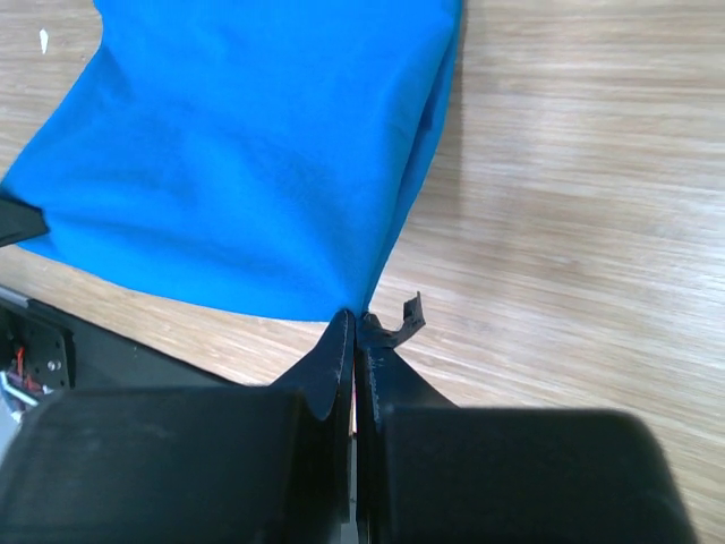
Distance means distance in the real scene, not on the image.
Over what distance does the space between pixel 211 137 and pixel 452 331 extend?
0.165 meters

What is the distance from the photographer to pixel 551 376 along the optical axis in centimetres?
21.3

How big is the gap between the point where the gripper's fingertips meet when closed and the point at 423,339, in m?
0.099

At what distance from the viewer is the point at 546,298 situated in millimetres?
206

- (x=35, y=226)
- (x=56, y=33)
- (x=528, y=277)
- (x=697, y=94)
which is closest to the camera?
(x=697, y=94)

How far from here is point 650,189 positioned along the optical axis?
0.581ft

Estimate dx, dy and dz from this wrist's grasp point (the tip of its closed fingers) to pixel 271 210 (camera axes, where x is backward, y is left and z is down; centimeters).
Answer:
(-5.6, 4.0, -4.6)

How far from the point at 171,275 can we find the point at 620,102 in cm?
20.4

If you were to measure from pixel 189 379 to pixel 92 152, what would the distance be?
176 millimetres

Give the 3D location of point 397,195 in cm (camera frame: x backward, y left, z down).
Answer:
(-18.7, -1.4, -3.2)

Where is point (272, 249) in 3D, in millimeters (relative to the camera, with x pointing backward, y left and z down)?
(-192, 40, -9)

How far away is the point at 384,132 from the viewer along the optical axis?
192 millimetres

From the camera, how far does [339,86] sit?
0.214m

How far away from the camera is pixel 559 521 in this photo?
2.9cm

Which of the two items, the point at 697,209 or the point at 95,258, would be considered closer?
the point at 697,209

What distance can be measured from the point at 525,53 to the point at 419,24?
48 millimetres

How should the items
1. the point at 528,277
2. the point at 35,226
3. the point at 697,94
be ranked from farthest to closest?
1. the point at 35,226
2. the point at 528,277
3. the point at 697,94

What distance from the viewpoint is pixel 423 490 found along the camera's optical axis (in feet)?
0.099

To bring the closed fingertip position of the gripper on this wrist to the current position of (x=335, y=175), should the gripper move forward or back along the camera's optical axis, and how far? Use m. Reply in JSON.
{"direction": "forward", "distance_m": 0.055}

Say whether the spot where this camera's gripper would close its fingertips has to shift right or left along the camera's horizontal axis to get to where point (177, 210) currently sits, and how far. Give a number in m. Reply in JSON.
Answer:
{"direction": "left", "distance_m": 0.092}

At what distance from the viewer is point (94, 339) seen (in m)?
0.386

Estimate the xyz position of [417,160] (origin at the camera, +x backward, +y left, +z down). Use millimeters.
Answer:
(-197, -24, -49)

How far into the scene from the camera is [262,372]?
0.994ft

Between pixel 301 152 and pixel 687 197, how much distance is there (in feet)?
0.545

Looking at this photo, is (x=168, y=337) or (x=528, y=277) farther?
(x=168, y=337)

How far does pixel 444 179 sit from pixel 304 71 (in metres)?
0.089

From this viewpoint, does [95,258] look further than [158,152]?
No
